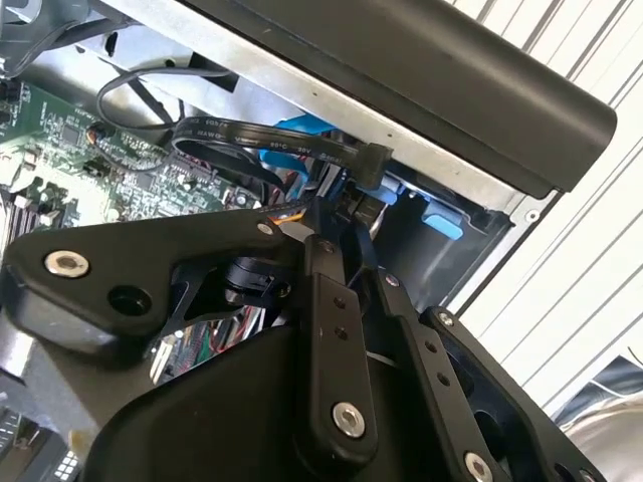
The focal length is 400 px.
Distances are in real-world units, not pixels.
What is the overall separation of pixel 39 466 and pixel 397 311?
0.40 metres

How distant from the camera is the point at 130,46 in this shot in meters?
0.19

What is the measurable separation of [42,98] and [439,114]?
0.28 metres

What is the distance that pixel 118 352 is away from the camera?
0.07 metres

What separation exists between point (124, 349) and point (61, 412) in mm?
13

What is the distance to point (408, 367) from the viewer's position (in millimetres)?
87

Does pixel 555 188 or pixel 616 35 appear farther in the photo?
pixel 616 35

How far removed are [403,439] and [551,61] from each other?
306 millimetres

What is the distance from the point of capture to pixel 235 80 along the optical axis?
0.19 meters

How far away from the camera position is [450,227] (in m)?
0.16

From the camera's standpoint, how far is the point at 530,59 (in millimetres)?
130

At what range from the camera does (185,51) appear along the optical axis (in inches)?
7.41

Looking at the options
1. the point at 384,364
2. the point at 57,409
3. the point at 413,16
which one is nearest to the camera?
the point at 57,409

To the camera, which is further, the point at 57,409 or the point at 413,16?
the point at 413,16

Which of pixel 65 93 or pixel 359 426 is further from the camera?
pixel 65 93

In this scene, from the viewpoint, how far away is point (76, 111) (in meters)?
0.28

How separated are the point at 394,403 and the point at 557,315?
14.42 inches

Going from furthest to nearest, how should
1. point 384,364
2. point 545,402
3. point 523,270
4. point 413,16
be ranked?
1. point 545,402
2. point 523,270
3. point 413,16
4. point 384,364

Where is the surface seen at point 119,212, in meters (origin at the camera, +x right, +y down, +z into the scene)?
(-0.161, -0.022, 0.315)

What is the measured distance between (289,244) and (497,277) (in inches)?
11.78

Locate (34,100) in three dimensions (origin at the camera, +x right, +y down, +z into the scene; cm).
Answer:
(-20.4, -9.9, 28.0)

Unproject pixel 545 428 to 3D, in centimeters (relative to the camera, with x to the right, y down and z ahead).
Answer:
(4.9, 4.1, 8.6)

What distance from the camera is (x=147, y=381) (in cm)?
6.7
